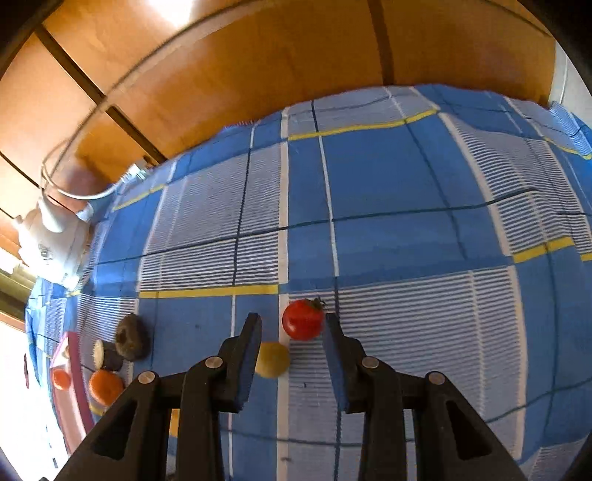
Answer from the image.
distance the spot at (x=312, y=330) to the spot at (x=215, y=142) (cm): 27
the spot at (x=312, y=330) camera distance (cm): 13
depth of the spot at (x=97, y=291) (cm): 24
